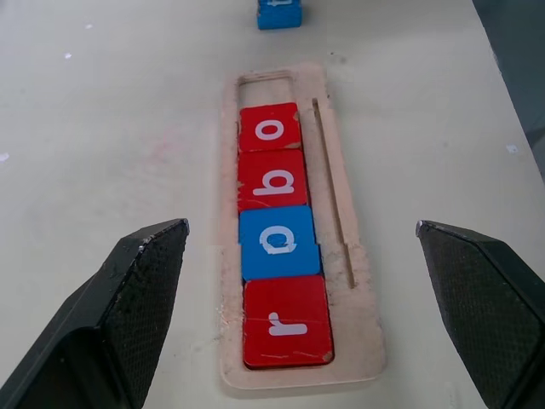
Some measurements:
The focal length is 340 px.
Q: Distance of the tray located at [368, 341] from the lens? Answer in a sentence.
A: The camera sees the tray located at [368, 341] at a depth of 12.2 cm.
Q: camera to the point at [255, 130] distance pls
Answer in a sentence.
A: The point at [255, 130] lies at roughly 17.5 cm from the camera.
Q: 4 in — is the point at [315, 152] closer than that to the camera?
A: No
